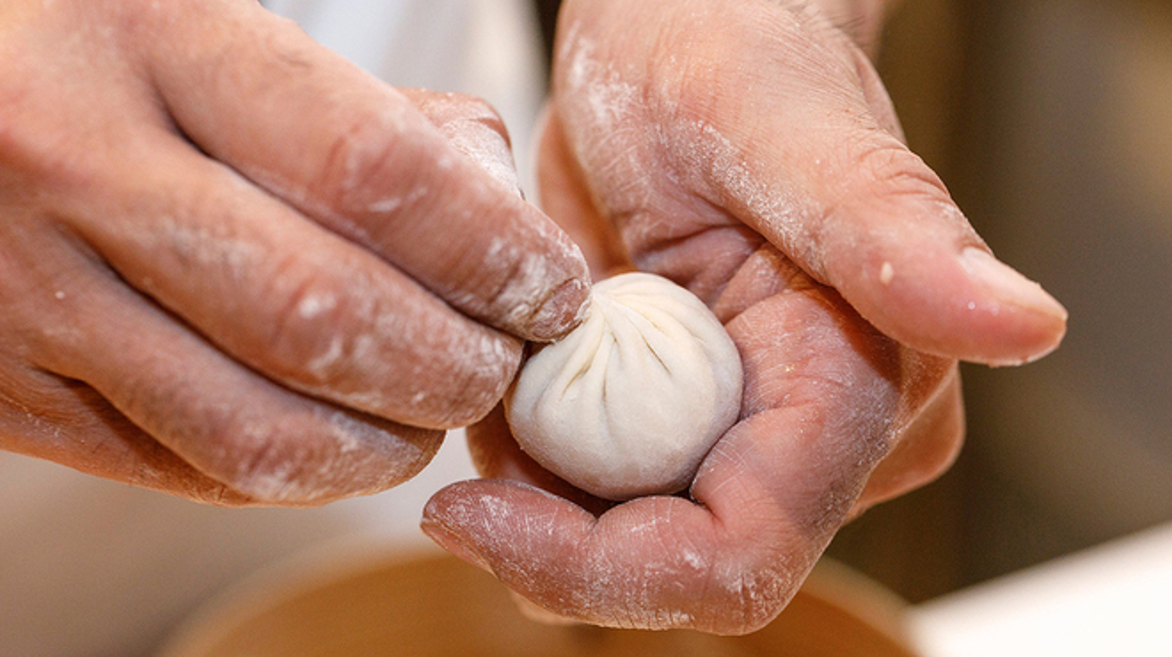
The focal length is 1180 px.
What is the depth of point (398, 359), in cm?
15.7
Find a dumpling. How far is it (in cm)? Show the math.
Pixel: (629, 391)
Endpoints: (542, 464), (716, 320)
Size in the image = √((716 - 542)² + (464 - 320)²) = 226 px
True size ≈ 3.7 cm
Distance from the camera = focal length × true size / size in the image = 1180 × 3.7 / 226 = 19.3 cm
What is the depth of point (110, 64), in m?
0.15
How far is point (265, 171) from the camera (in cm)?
15.2
